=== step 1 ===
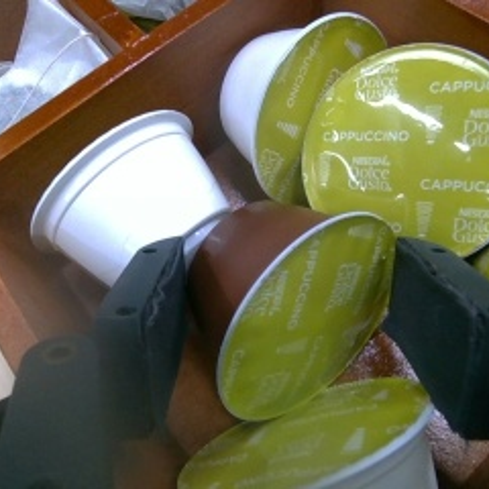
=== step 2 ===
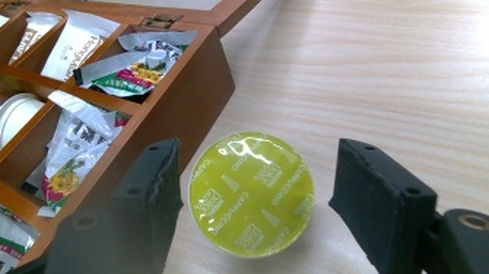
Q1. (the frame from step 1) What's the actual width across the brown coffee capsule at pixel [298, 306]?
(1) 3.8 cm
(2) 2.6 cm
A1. 1

